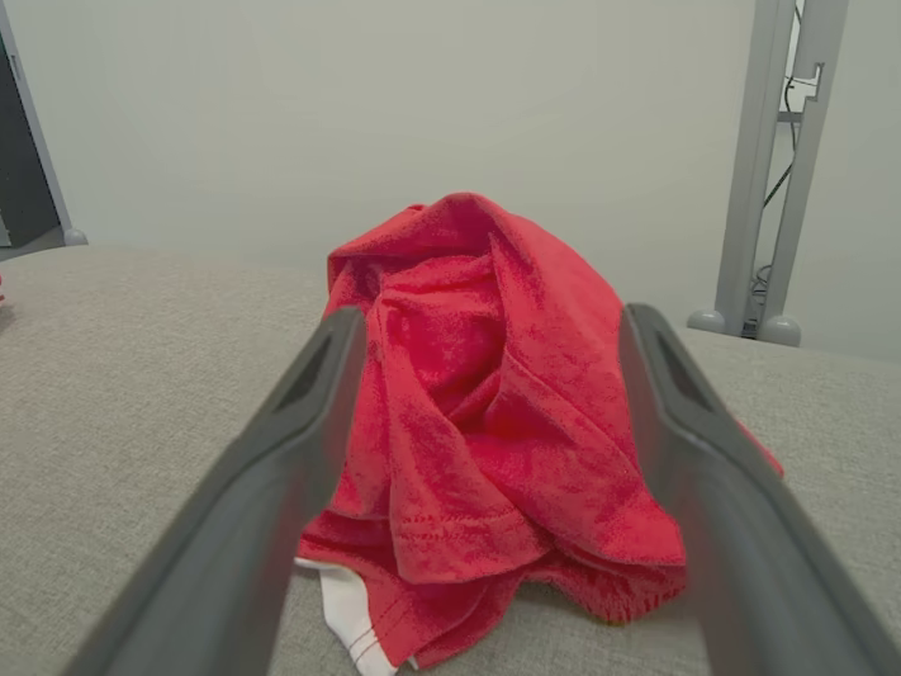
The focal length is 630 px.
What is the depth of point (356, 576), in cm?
21.4
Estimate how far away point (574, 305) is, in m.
0.197
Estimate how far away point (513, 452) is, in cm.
19.7
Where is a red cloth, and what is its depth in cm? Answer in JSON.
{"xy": [491, 500], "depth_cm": 18.7}
